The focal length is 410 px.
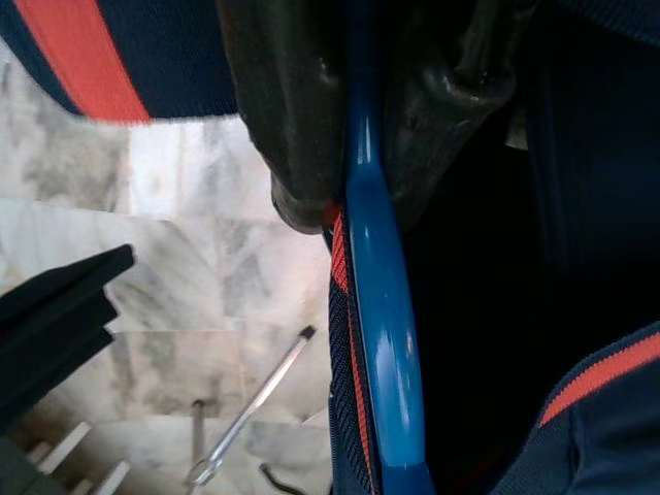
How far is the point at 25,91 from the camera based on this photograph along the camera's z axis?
86.5 cm

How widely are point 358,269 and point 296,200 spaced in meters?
0.019

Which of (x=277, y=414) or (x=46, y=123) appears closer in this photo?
(x=46, y=123)

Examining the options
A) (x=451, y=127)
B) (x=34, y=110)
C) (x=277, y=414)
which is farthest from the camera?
(x=277, y=414)

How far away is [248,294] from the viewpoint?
96.8 cm

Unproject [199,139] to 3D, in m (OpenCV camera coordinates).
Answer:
(-0.270, -0.233, 0.830)

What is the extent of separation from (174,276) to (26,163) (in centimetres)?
42.7

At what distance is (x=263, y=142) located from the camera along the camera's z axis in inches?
2.67

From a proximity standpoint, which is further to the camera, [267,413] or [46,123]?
[267,413]

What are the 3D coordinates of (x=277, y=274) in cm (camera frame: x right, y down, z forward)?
(-12.3, 4.6, 93.0)

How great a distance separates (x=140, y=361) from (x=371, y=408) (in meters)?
1.242

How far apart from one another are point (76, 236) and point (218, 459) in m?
0.635

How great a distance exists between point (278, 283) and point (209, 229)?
195mm

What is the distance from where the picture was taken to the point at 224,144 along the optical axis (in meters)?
0.826

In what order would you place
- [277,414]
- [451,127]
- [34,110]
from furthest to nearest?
1. [277,414]
2. [34,110]
3. [451,127]

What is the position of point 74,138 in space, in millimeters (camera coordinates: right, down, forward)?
(-562, -252, 885)

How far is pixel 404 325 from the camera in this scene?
6.6cm

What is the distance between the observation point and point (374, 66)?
6.2 centimetres

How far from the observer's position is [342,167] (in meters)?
0.069

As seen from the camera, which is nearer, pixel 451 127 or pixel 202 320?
pixel 451 127

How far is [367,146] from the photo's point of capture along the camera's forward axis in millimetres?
65

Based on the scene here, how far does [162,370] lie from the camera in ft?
3.761

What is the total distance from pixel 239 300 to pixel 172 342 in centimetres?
26.4
